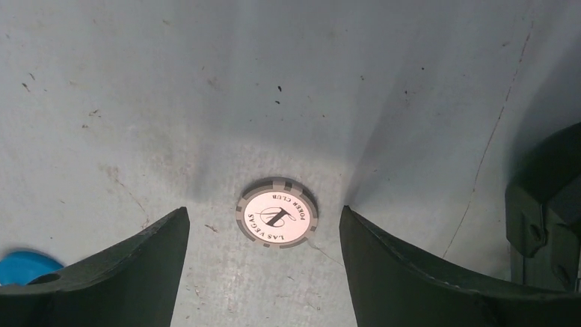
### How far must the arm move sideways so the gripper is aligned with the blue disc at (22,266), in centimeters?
15 left

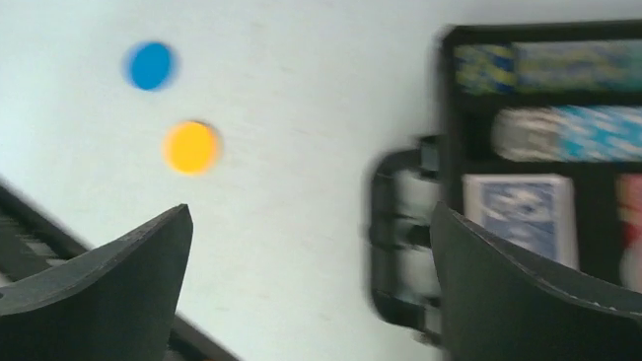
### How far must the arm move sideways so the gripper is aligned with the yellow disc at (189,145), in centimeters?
12 left

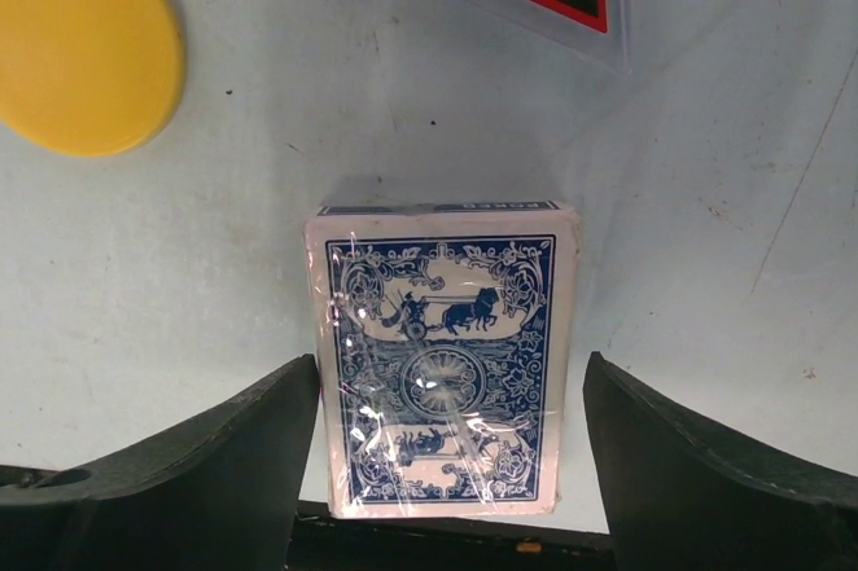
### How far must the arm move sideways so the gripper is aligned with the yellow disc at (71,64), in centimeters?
9 left

